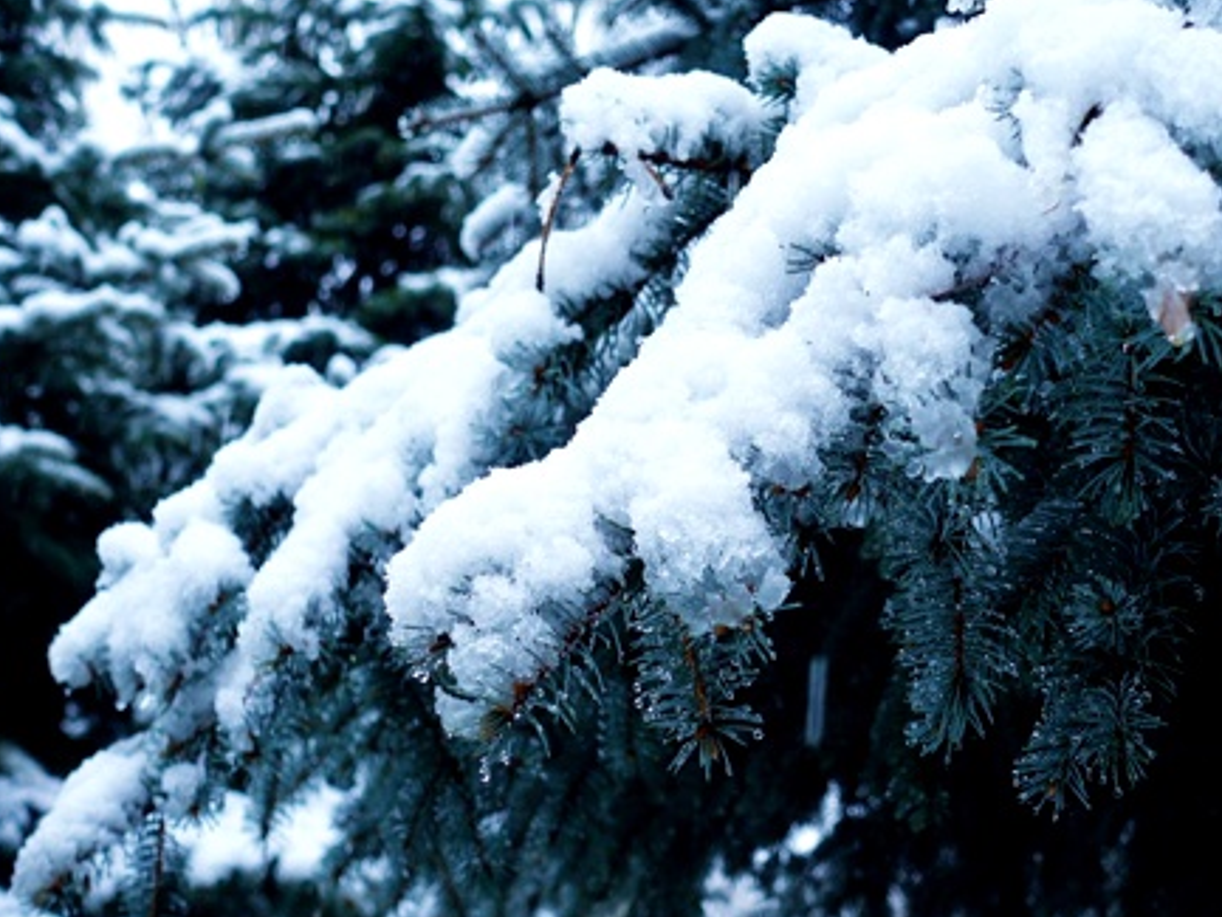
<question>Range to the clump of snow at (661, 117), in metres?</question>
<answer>0.635 metres</answer>
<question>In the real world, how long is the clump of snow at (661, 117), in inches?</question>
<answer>3.9 inches</answer>
